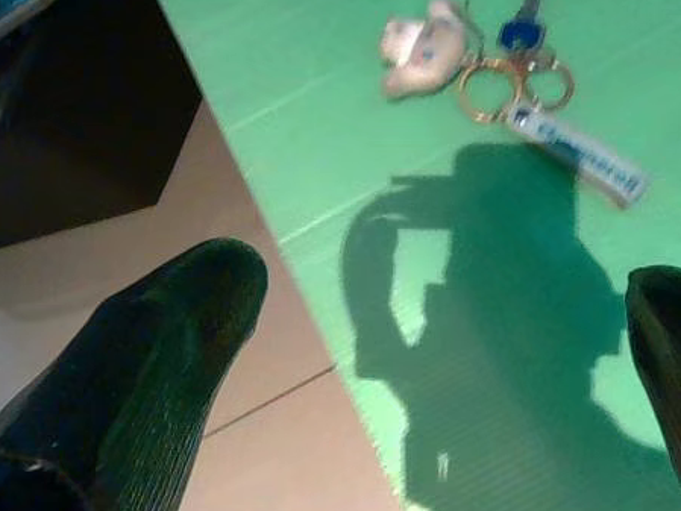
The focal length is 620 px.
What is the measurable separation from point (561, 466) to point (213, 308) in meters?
0.183

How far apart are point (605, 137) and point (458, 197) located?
65mm

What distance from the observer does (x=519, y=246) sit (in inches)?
9.45

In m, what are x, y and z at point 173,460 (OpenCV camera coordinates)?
(-0.020, 0.025, 0.078)

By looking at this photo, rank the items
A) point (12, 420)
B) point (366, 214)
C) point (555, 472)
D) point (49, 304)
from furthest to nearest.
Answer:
point (49, 304) → point (366, 214) → point (555, 472) → point (12, 420)

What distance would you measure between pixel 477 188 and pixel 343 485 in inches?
23.60

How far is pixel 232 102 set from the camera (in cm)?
28.1

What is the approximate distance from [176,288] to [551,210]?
19.1 cm

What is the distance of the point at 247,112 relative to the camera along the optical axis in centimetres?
27.8

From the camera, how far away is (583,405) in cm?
22.5

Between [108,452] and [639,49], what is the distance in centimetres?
25.7

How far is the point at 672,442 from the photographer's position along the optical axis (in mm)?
85

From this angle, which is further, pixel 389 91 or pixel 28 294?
pixel 28 294

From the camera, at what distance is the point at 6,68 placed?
614mm

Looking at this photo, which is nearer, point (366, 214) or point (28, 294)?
point (366, 214)

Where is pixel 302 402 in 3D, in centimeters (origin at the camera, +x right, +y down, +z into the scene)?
(-4.7, 18.7, 78.4)

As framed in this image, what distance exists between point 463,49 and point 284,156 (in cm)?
8.9

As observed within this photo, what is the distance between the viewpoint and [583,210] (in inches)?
9.32

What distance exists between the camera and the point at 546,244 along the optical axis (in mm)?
238

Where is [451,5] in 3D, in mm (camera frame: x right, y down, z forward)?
(47, -107, 254)

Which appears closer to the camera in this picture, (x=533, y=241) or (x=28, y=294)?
(x=533, y=241)

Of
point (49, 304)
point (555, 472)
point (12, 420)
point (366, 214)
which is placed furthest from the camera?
point (49, 304)

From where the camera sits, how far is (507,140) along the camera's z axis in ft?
0.816
